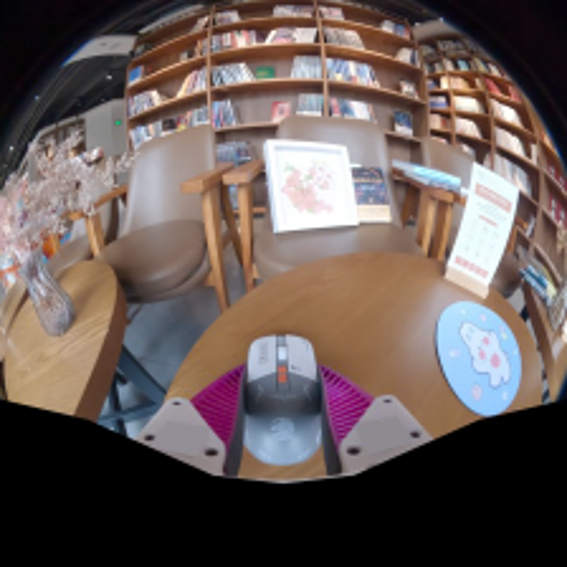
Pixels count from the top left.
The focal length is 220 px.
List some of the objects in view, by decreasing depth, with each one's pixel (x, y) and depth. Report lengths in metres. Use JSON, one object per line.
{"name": "dark blue book", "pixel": [403, 122], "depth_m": 1.258}
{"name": "dark blue book", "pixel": [373, 196], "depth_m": 0.709}
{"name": "brown leather chair", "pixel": [170, 241], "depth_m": 0.659}
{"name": "white framed floral picture", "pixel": [310, 183], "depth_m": 0.640}
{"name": "brown leather chair", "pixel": [274, 254], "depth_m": 0.560}
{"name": "wooden side table", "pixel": [434, 206], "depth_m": 0.534}
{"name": "wooden side table", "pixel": [368, 317], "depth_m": 0.265}

